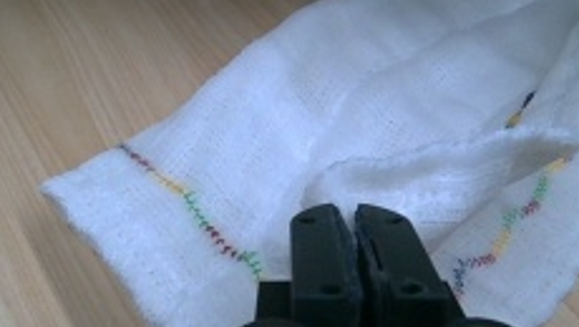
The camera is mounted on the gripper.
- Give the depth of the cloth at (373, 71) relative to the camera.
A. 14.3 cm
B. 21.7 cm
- B
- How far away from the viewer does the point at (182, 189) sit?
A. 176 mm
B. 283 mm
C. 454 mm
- A
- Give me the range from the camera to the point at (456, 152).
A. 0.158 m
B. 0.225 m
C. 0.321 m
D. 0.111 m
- A
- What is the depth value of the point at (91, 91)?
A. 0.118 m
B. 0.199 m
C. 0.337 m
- B
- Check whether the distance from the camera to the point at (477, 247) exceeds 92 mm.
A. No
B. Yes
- B
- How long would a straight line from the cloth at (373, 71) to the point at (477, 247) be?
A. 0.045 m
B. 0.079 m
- B
